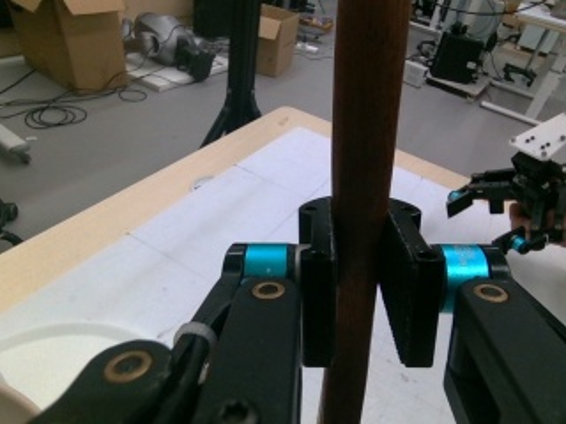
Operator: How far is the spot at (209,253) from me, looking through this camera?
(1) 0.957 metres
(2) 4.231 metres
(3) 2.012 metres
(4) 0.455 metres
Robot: (4) 0.455 metres
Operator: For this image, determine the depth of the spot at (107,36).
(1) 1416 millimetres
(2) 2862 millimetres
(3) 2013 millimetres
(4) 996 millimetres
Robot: (3) 2013 millimetres
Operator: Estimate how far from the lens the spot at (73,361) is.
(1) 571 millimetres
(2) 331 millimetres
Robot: (2) 331 millimetres
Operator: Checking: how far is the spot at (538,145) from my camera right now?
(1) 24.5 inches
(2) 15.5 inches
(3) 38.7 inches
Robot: (2) 15.5 inches
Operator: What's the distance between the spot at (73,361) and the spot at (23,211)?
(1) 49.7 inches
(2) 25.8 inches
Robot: (1) 49.7 inches
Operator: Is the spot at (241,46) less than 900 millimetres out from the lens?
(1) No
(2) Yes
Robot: (1) No
